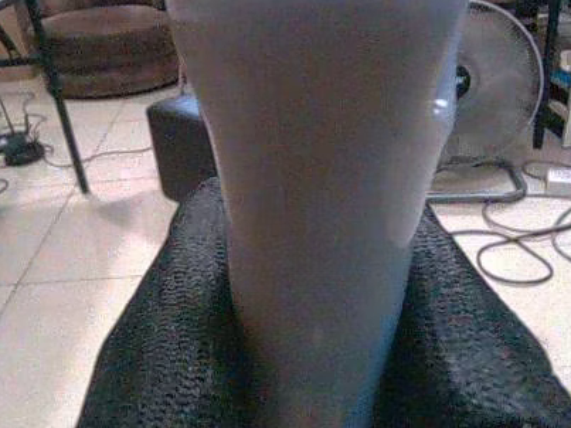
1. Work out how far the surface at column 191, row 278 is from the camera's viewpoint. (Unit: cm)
6.5cm
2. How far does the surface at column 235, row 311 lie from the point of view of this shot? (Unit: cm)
6.5cm
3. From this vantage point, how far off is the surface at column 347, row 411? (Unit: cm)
6.8cm
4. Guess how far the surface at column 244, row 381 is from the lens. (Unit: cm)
6.7cm
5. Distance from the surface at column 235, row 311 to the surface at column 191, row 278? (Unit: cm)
0.6cm
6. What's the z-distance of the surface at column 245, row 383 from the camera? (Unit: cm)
6.7cm
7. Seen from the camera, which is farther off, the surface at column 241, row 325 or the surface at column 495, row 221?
The surface at column 495, row 221
